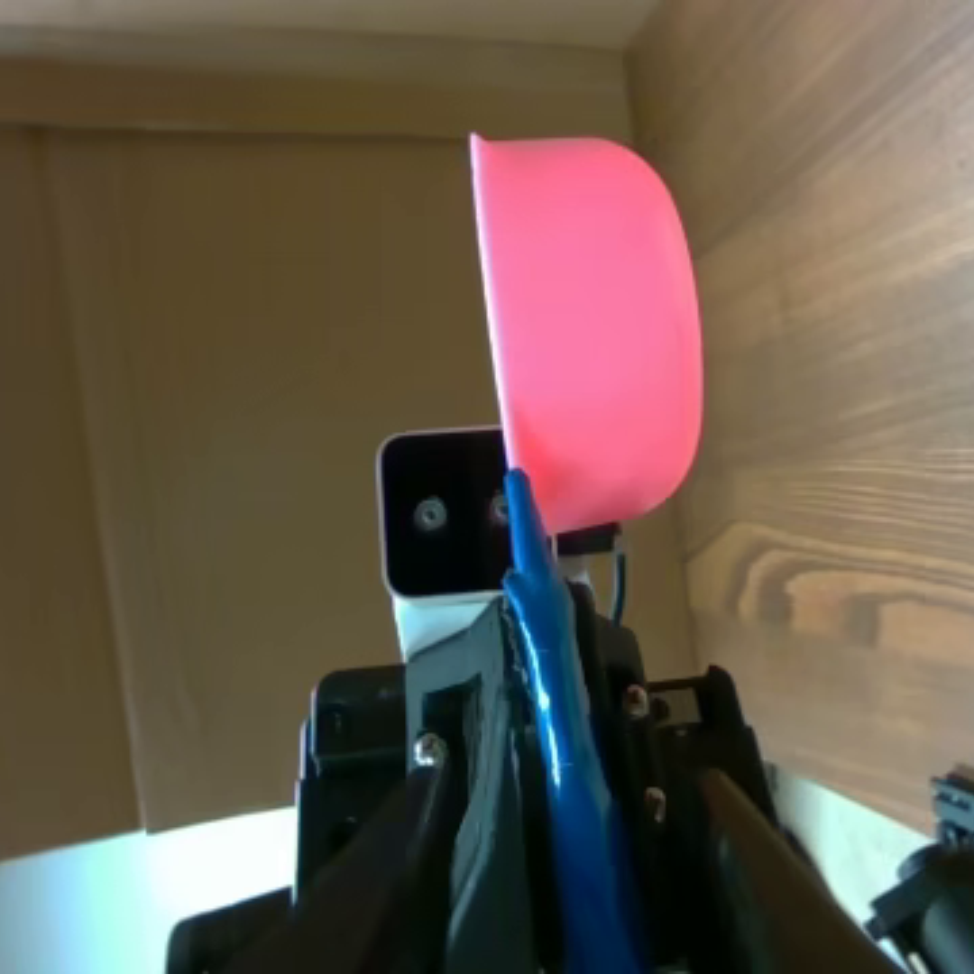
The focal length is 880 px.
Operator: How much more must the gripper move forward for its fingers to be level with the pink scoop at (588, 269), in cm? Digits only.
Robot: 6.2
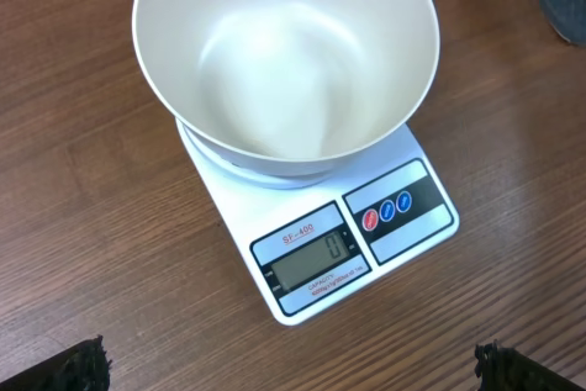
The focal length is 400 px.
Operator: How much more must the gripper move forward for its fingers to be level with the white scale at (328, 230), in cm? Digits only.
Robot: 17.4
